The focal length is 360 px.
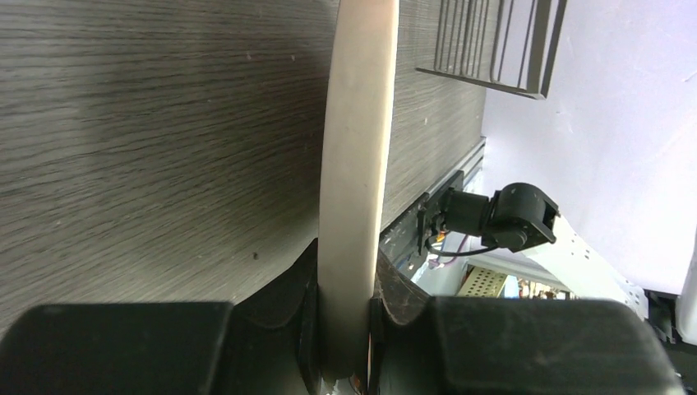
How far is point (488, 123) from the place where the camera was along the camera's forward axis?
759mm

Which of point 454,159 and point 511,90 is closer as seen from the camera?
point 511,90

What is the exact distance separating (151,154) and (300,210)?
110mm

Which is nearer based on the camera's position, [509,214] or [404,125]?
[404,125]

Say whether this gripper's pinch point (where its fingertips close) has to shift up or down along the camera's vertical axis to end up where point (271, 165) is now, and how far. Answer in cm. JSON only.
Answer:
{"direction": "up", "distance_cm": 3.7}

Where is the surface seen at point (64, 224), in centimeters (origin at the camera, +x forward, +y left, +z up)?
(12.1, 9.8, -0.9)

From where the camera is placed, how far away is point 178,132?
0.15 meters

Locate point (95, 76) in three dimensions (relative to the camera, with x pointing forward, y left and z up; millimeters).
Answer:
(120, 86, 42)

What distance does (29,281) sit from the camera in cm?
11.6

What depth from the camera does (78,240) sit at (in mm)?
126

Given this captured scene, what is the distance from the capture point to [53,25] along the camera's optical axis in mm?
108

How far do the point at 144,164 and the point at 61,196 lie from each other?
0.03 metres

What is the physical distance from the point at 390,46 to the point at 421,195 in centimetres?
38.9

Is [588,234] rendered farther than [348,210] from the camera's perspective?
Yes

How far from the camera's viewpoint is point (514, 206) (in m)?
0.46

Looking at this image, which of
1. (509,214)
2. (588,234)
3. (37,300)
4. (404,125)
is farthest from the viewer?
(588,234)

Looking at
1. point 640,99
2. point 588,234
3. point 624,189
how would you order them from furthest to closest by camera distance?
point 588,234 → point 624,189 → point 640,99

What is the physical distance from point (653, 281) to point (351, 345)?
0.88m

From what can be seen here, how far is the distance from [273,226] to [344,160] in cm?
14.5

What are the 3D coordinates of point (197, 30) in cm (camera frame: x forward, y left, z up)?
(14.9, 6.4, 7.1)

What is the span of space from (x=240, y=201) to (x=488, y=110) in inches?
27.03

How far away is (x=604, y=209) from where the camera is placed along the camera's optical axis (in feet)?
2.31

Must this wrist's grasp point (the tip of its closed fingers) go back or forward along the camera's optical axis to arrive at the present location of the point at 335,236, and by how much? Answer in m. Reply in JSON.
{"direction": "back", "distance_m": 0.064}

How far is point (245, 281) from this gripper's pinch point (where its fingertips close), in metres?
0.09

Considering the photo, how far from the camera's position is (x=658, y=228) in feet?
2.19

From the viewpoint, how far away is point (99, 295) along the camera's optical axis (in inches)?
5.34

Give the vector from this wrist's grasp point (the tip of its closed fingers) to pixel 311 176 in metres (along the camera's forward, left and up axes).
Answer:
(0.094, 0.022, 0.033)
